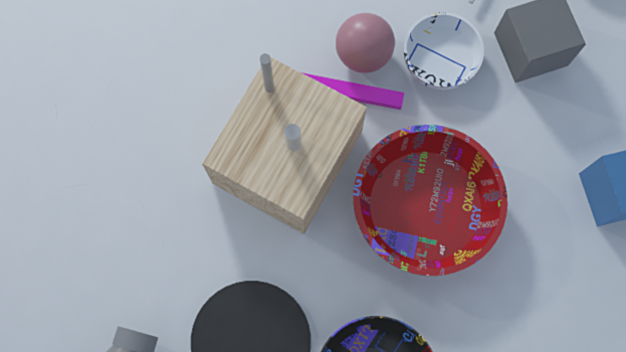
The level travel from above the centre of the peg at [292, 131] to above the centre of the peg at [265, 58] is 4.5 cm.
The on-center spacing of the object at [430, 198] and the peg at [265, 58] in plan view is 13.9 cm.
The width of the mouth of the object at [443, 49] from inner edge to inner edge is 5.8 cm.
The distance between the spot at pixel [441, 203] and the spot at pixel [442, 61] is 11.6 cm.
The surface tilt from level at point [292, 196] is 0 deg.
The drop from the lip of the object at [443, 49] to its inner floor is 1.5 cm.
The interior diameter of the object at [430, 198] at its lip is 10.3 cm.
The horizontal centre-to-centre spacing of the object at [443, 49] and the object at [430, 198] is 12.3 cm.
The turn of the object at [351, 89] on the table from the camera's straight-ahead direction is 78 deg.
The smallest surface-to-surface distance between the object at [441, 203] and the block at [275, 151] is 1.4 cm.
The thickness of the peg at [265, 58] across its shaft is 0.7 cm.
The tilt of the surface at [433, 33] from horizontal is 1 deg.
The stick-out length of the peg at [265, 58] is 5.5 cm.
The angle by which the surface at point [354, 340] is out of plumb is 52 deg.
